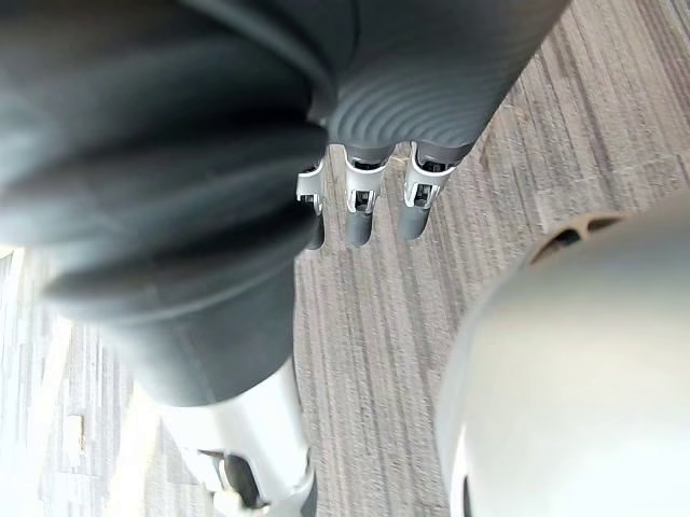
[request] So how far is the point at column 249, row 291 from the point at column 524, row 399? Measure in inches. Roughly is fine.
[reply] 3 in.
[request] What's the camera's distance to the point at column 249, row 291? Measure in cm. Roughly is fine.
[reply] 6 cm.
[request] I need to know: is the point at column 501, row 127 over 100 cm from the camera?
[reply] No.
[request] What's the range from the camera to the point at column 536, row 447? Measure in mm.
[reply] 84 mm.
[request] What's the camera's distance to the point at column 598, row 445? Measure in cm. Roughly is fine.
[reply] 7 cm.
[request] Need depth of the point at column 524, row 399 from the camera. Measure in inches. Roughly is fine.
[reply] 4 in.
